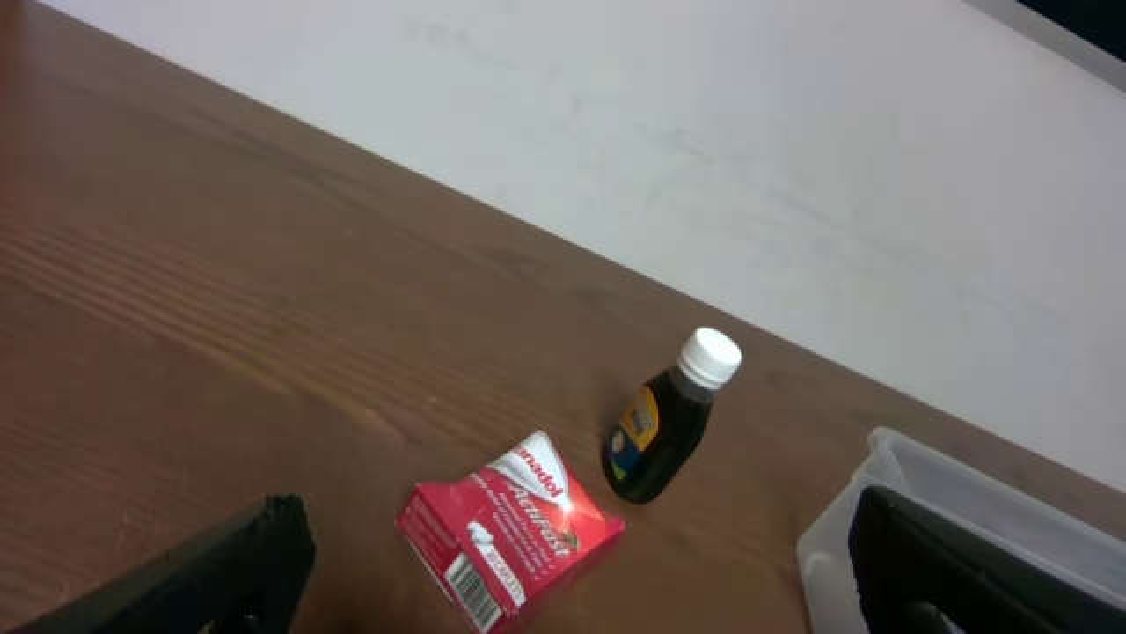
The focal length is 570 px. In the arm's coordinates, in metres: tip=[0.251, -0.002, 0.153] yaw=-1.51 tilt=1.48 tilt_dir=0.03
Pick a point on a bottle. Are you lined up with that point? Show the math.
Bottle: at (667, 423)
Going straight down, the gripper lands: below the image
Offset right in the image ~ 0.109 m
Offset up in the image ~ 0.179 m
Image right, in the arm's axes = (cos(yaw), sin(yaw)) = (cos(-1.51), sin(-1.51)) = (0.061, -0.998)
Image up, in the arm's axes = (-sin(yaw), cos(yaw)) = (0.998, 0.061)
Move = offset right * image right + offset up * image up = 0.109 * (0.061, -0.998) + 0.179 * (0.998, 0.061) = (0.185, -0.098) m
Target = tip + move = (0.251, -0.002) + (0.185, -0.098) = (0.436, -0.100) m
Distance to move = sqrt(0.185**2 + (-0.098)**2) = 0.209 m
Lined up (within 0.02 m)? 0.209 >= 0.02, so no
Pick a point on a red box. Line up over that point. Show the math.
Red box: at (512, 530)
Going straight down, the gripper lands: below the image
Offset right in the image ~ 0.034 m
Offset up in the image ~ 0.103 m
Image right, in the arm's axes = (cos(yaw), sin(yaw)) = (cos(-1.51), sin(-1.51)) = (0.061, -0.998)
Image up, in the arm's axes = (-sin(yaw), cos(yaw)) = (0.998, 0.061)
Move = offset right * image right + offset up * image up = 0.034 * (0.061, -0.998) + 0.103 * (0.998, 0.061) = (0.105, -0.028) m
Target = tip + move = (0.251, -0.002) + (0.105, -0.028) = (0.356, -0.030) m
Distance to move = sqrt(0.105**2 + (-0.028)**2) = 0.109 m
Lined up before the move (within 0.02 m)? 0.109 >= 0.02, so no
